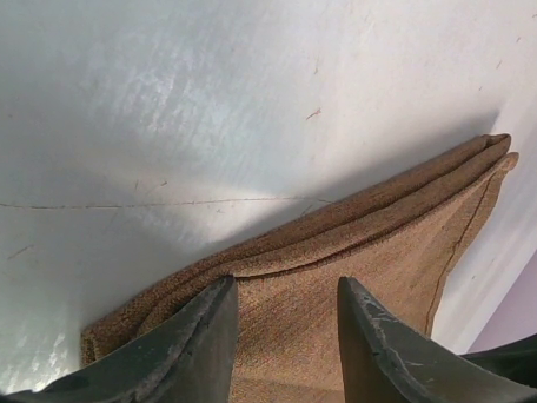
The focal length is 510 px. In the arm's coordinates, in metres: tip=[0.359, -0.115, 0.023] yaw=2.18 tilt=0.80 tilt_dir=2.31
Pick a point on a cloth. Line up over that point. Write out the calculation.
Cloth: pixel (390, 236)
Going straight down, the gripper lands at: (254, 267)
Error right in the picture ≈ 0.064 m
Error up in the picture ≈ -0.027 m (measured parallel to the ground, though from here the point appears above the landing spot)
Picture right, in the arm's axes = (cos(yaw), sin(yaw)) = (cos(2.18), sin(2.18)) = (-0.572, 0.820)
Picture up, in the arm's axes = (-sin(yaw), cos(yaw)) = (-0.820, -0.572)
Move = error right · picture right + error up · picture up = 0.064 · (-0.572, 0.820) + (-0.027) · (-0.820, -0.572) = (-0.014, 0.068) m
Goal = tip + move = (0.359, -0.115) + (-0.014, 0.068) = (0.345, -0.047) m
Distance to move = √((-0.014)² + 0.068²) = 0.069 m
Lined up to begin with (within 0.02 m)? 0.069 ≥ 0.02, so no
